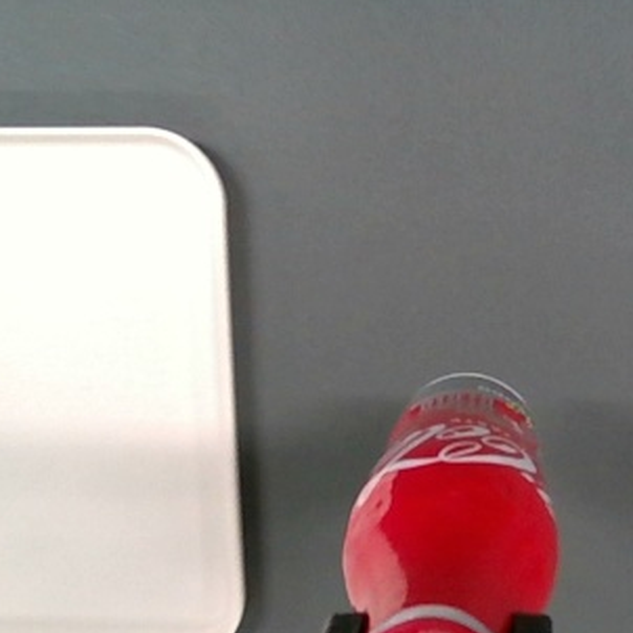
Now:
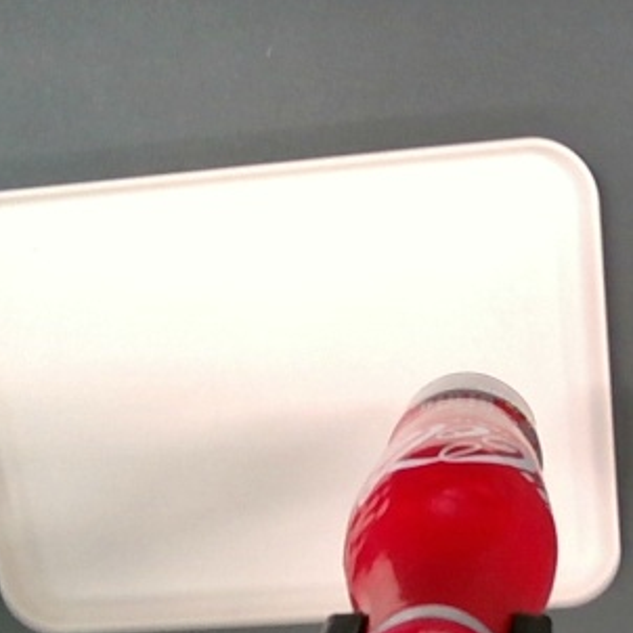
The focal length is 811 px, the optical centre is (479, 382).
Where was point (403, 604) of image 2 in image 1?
moved
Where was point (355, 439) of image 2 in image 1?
out of view
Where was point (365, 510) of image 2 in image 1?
moved
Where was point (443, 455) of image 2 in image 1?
moved
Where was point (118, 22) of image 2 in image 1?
out of view
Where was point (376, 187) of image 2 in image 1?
out of view
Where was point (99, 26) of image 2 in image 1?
out of view
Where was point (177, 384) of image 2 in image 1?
out of view
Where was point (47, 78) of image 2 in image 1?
out of view
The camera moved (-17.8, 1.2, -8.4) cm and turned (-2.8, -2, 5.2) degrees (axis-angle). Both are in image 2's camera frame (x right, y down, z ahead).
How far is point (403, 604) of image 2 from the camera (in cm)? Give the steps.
Same point in image 1: it moved, so can't triangulate
Depth by eye ≈ 16.4 cm
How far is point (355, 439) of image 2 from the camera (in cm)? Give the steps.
Same point in image 1: out of view, so can't triangulate
Depth by eye ≈ 47.9 cm
